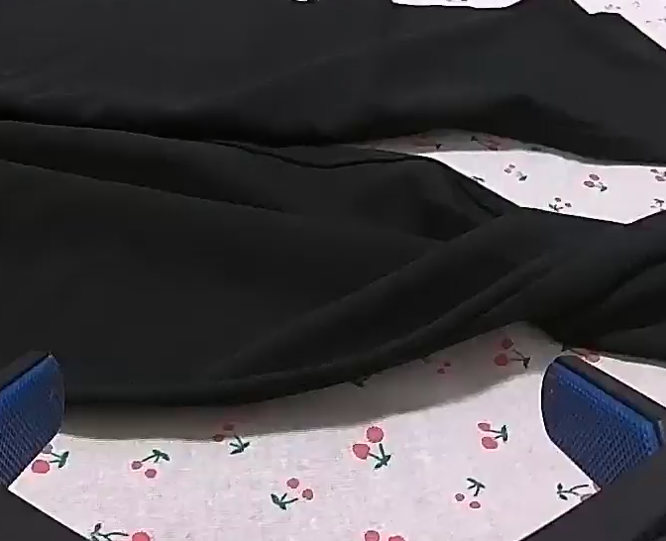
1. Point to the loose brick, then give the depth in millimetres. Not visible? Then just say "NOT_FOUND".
NOT_FOUND
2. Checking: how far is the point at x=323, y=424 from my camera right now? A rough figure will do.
234 mm
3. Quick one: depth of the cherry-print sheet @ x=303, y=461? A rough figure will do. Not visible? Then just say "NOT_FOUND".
223 mm
